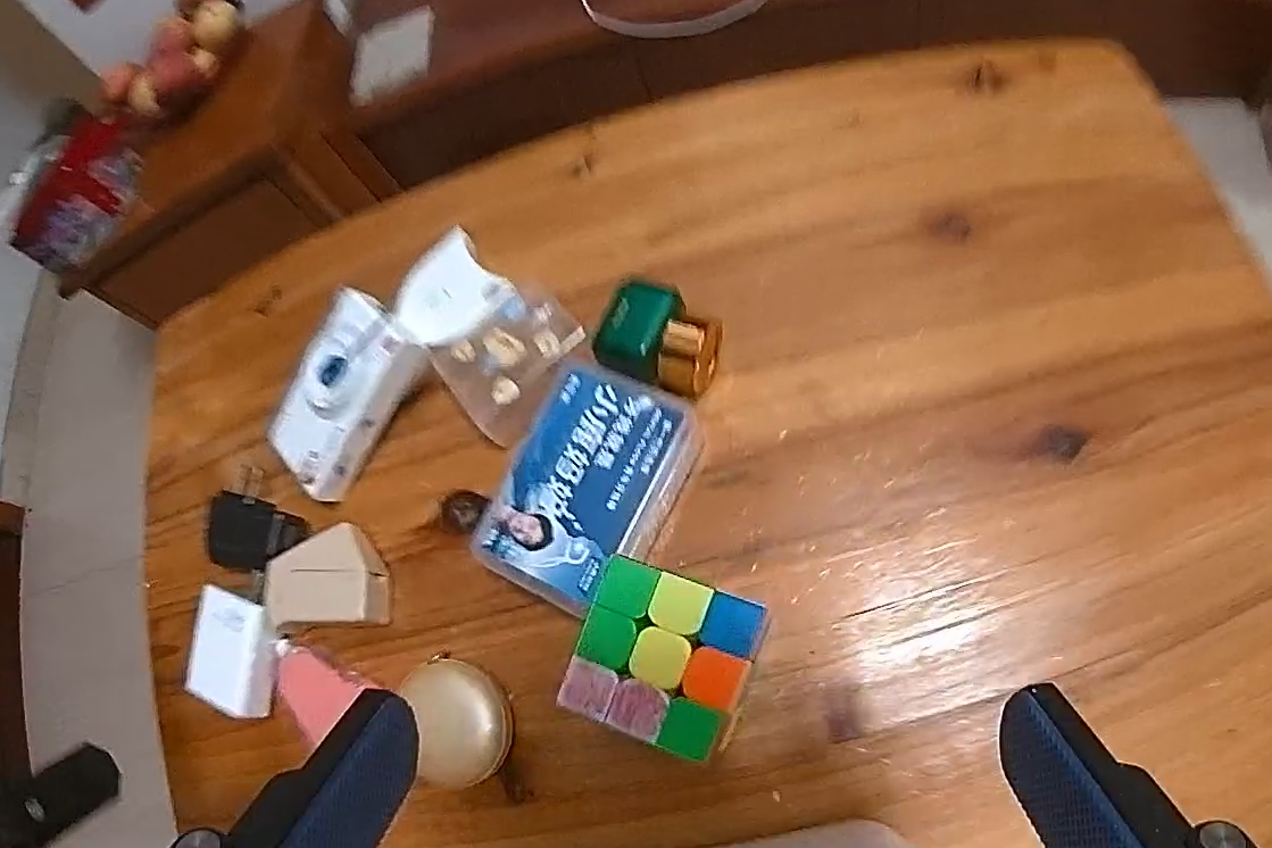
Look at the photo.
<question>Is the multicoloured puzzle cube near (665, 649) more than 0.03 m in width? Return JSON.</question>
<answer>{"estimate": true}</answer>
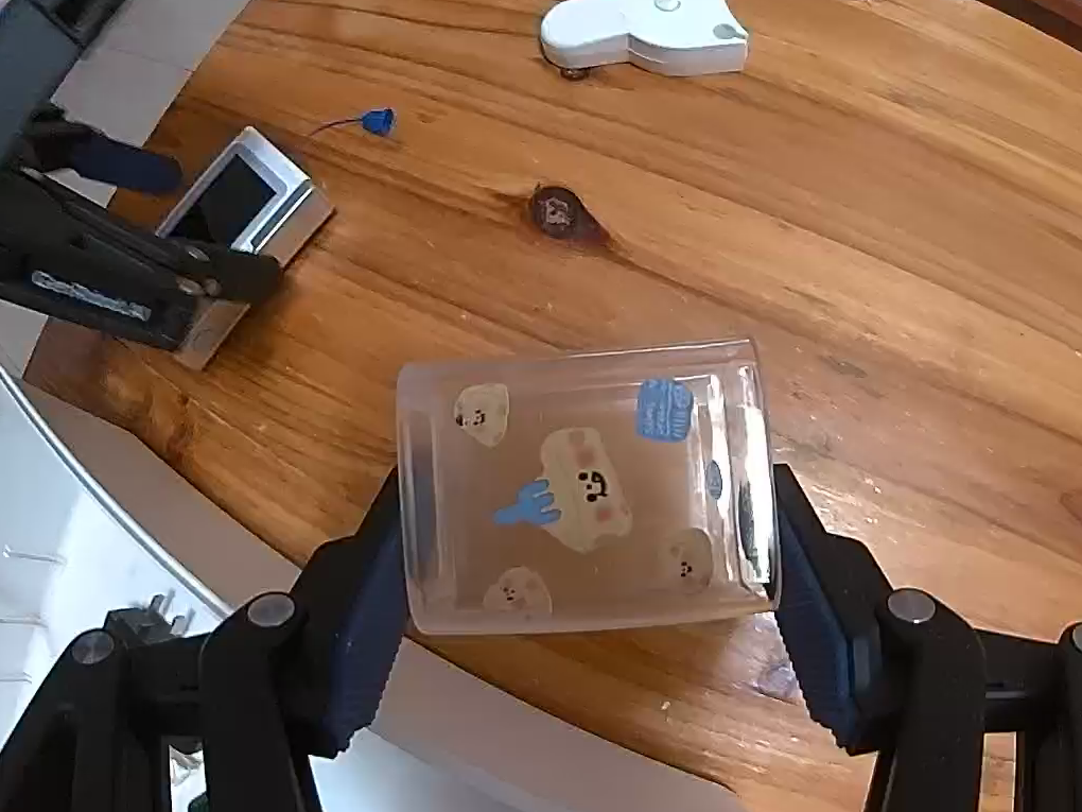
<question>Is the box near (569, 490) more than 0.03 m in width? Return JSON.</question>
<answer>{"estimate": true}</answer>
